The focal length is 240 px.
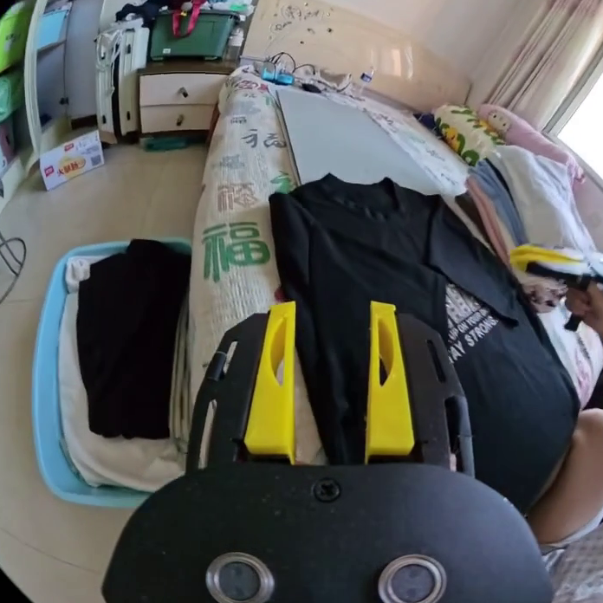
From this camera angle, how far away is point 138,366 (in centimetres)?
37.7

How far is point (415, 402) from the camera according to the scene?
0.222 ft

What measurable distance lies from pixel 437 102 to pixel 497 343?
246.9 cm

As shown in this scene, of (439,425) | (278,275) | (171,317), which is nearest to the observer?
(439,425)

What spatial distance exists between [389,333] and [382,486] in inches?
2.40

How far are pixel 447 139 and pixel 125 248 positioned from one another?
1.849 m

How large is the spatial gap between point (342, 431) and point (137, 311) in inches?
16.70

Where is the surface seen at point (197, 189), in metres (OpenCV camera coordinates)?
(-0.534, -0.556, 1.099)

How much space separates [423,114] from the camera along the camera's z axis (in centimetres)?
141.2

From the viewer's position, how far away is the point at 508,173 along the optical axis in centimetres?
46.2

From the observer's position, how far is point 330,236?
1.141 ft

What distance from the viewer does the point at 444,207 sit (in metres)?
0.503

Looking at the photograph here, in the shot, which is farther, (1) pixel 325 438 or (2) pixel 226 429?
(1) pixel 325 438

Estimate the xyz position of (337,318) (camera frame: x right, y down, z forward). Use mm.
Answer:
(40, 19, 271)

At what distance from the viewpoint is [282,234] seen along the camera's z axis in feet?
1.056

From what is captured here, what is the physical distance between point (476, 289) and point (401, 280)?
0.179 meters

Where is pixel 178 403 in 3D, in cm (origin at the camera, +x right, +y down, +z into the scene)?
(-23.2, 18.5, 39.9)

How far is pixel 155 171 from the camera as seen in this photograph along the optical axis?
1.114 meters

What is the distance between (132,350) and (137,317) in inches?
2.51

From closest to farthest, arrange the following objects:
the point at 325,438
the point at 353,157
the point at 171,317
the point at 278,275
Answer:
the point at 325,438 → the point at 278,275 → the point at 171,317 → the point at 353,157

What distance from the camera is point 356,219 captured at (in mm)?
395

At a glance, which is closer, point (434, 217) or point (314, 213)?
point (314, 213)

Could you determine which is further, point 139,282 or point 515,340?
point 139,282
